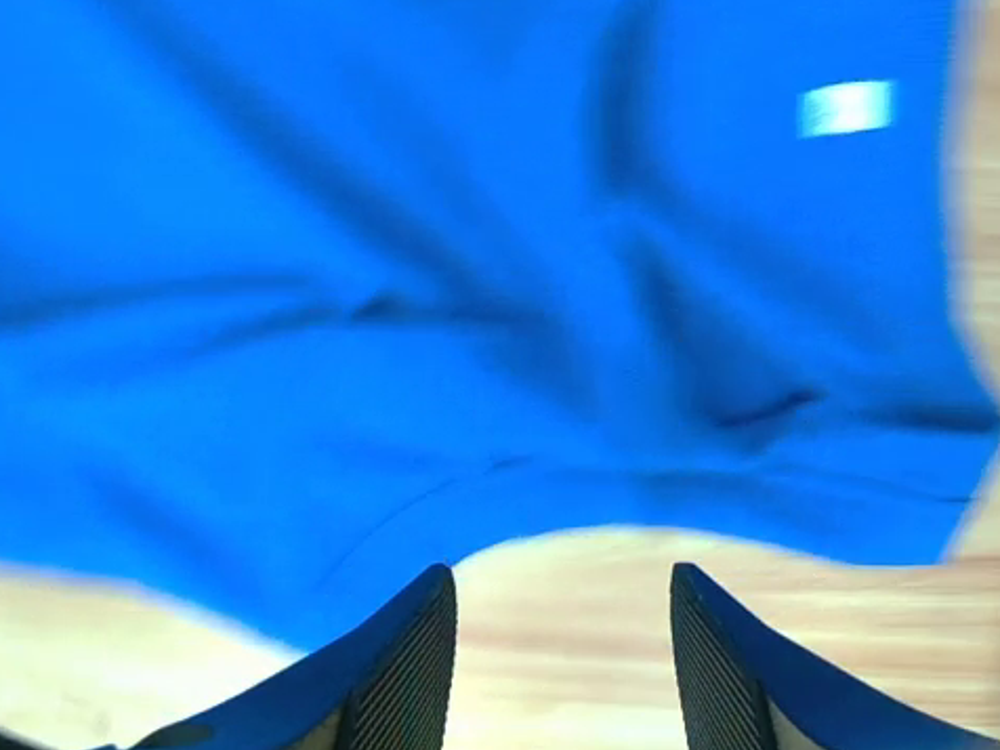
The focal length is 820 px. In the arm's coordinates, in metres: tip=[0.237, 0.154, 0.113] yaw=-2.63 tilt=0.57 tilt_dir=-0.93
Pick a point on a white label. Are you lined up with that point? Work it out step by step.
White label: pixel (851, 108)
Going straight down, the gripper lands at: (591, 449)
Offset right in the image ~ 0.067 m
Offset up in the image ~ 0.092 m
Image right, in the arm's axes = (cos(yaw), sin(yaw)) = (cos(-2.63), sin(-2.63)) = (-0.872, -0.490)
Image up, in the arm's axes = (-sin(yaw), cos(yaw)) = (0.490, -0.872)
Move = offset right * image right + offset up * image up = 0.067 * (-0.872, -0.490) + 0.092 * (0.490, -0.872) = (-0.013, -0.113) m
Goal = tip + move = (0.237, 0.154) + (-0.013, -0.113) = (0.224, 0.041) m
Length of the move = sqrt((-0.013)**2 + (-0.113)**2) = 0.114 m
Lined up (within 0.02 m)? 0.114 >= 0.02, so no
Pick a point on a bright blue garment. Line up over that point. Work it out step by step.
Bright blue garment: pixel (322, 282)
Going straight down, the gripper lands at: (591, 449)
Offset right in the image ~ -0.074 m
Offset up in the image ~ 0.047 m
Image right, in the arm's axes = (cos(yaw), sin(yaw)) = (cos(-2.63), sin(-2.63)) = (-0.872, -0.490)
Image up, in the arm's axes = (-sin(yaw), cos(yaw)) = (0.490, -0.872)
Move = offset right * image right + offset up * image up = -0.074 * (-0.872, -0.490) + 0.047 * (0.490, -0.872) = (0.088, -0.005) m
Goal = tip + move = (0.237, 0.154) + (0.088, -0.005) = (0.325, 0.149) m
Length of the move = sqrt(0.088**2 + (-0.005)**2) = 0.088 m
Lined up already (within 0.02 m)? 0.088 >= 0.02, so no
